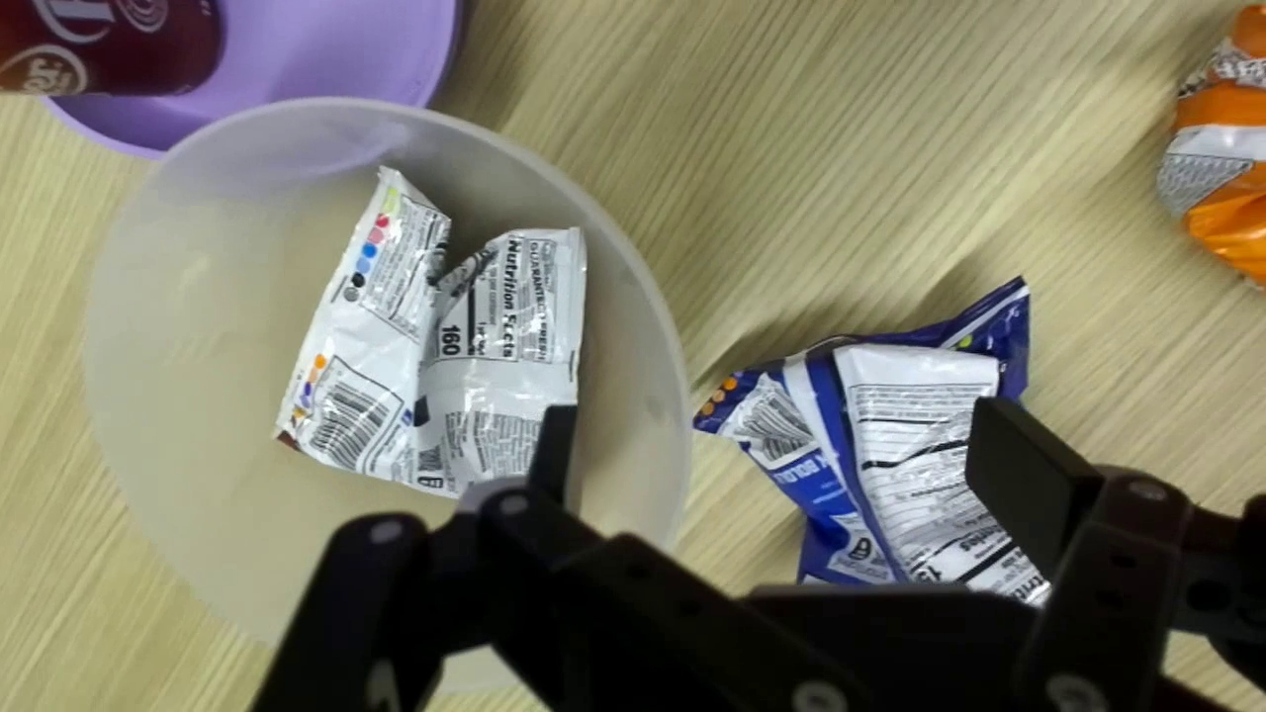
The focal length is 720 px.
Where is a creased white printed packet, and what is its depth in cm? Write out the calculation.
Location: (504, 326)
Edges: (426, 352), (578, 366)
Apparent span = √((578 - 426)² + (366 - 352)²) = 153 px
Physical span ≈ 5.7 cm
Depth = focal length × physical span / apparent span = 720 × 5.7 / 153 = 26.8 cm
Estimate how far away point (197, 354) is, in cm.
26.4
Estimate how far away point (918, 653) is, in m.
0.083
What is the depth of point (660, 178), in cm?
27.7
